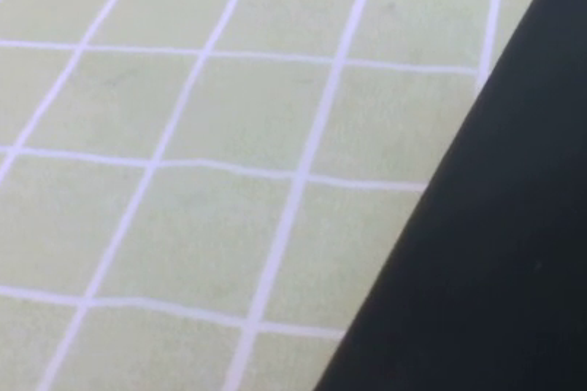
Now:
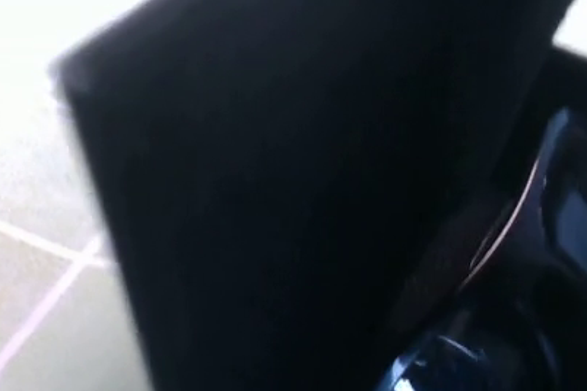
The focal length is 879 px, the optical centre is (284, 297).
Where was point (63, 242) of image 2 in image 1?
[63, 291]
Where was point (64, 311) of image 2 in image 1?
[76, 360]
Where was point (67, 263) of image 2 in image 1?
[70, 311]
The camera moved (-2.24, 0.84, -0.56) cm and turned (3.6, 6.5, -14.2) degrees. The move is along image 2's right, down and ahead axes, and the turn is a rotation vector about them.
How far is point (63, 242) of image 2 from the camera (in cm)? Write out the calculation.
In image 1: (63, 291)
Lens distortion: small
Without the rotation = (63, 291) rotated by (-3.6, -6.5, 14.2) degrees = (-44, 278)
Parallax in x = -44 − 63 = -107 px
Pixels from centre = -44 − 284 = -328 px
Depth = (focal length × move right − pixels from centre × move ahead) ÷ parallax = (879 × (-2.24) − (-328) × (-0.56)) ÷ (-107) = (-1968.96 − 183.68) ÷ (-107) = -2152.64 ÷ (-107) = 20.1 cm
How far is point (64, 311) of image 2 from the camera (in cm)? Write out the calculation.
In image 1: (76, 360)
Lens distortion: small
Without the rotation = (76, 360) rotated by (-3.6, -6.5, 14.2) degrees = (-50, 351)
Parallax in x = -50 − 64 = -114 px
Pixels from centre = -50 − 284 = -334 px
Depth = (focal length × move right − pixels from centre × move ahead) ÷ parallax = (879 × (-2.24) − (-334) × (-0.56)) ÷ (-114) = (-1968.96 − 187.04) ÷ (-114) = -2156 ÷ (-114) = 18.9 cm
